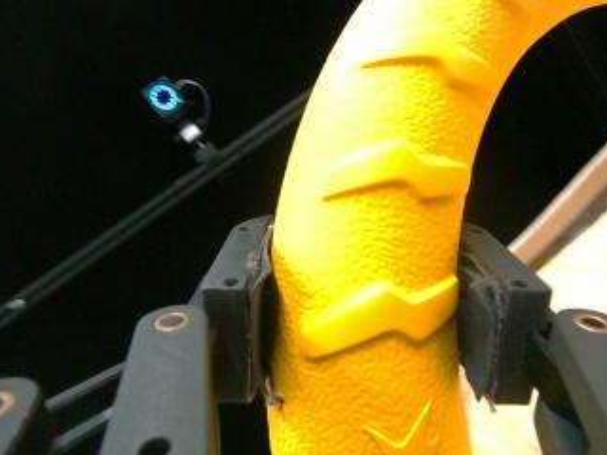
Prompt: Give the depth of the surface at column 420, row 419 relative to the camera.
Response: About 7 centimeters.

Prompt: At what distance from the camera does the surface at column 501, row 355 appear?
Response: About 7 centimeters.

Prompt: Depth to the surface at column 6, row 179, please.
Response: About 96 centimeters.

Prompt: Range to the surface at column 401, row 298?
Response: About 7 centimeters.

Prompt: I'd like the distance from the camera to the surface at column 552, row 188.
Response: About 132 centimeters.

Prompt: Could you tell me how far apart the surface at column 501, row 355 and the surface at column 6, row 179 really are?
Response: About 115 centimeters.

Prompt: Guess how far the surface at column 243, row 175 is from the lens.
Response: About 104 centimeters.

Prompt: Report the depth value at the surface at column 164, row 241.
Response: About 102 centimeters.

